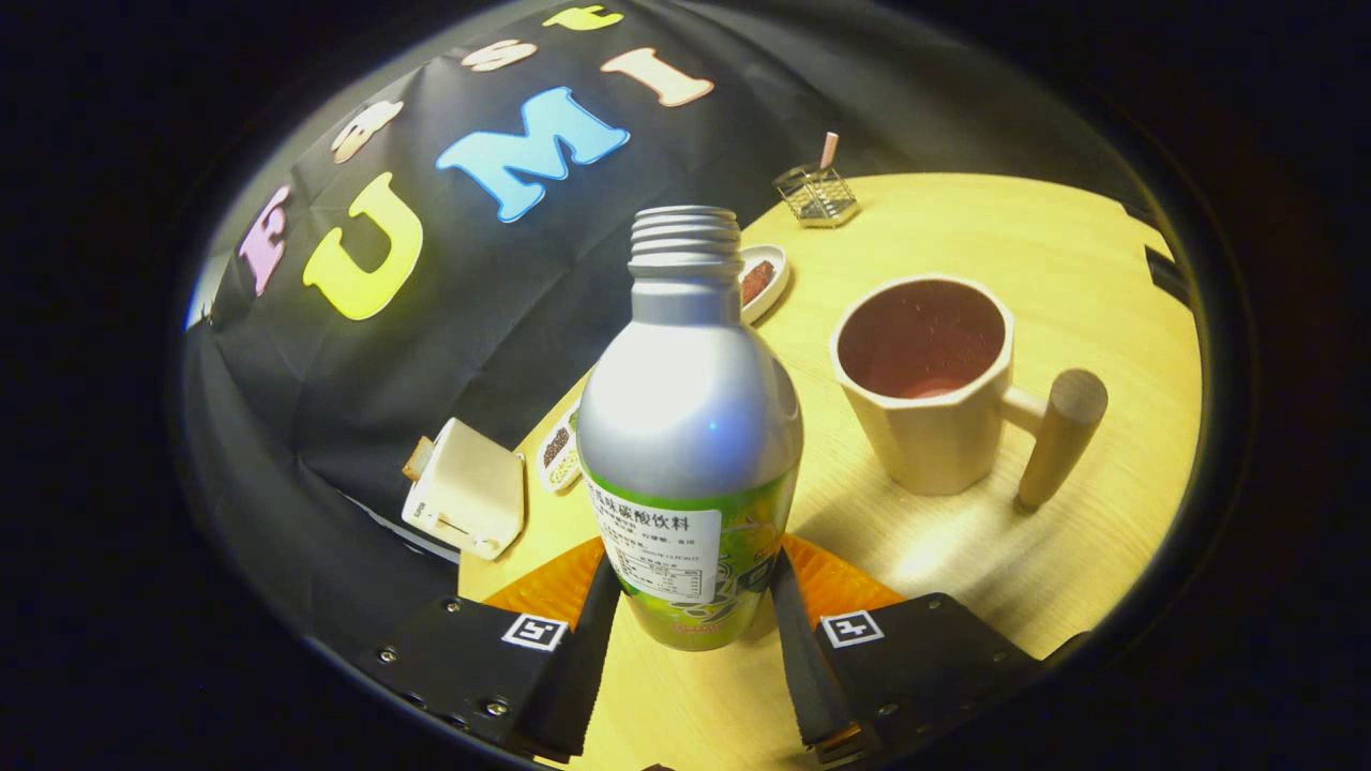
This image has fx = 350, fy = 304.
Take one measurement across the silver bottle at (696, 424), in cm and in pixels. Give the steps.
True size ≈ 5.6 cm
Edges: (580, 450), (797, 402)
Size in the image = √((797 − 580)² + (450 − 402)²) = 222 px
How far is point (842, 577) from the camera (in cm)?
9.7
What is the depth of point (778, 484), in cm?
8.4
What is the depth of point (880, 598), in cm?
8.1
